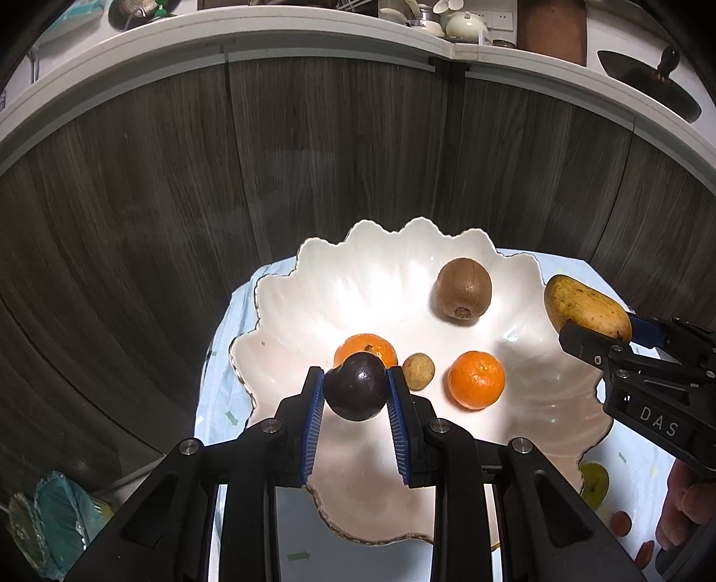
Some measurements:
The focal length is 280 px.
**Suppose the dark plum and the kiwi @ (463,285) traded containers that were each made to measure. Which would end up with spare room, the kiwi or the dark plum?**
the dark plum

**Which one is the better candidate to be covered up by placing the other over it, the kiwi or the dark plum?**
the dark plum

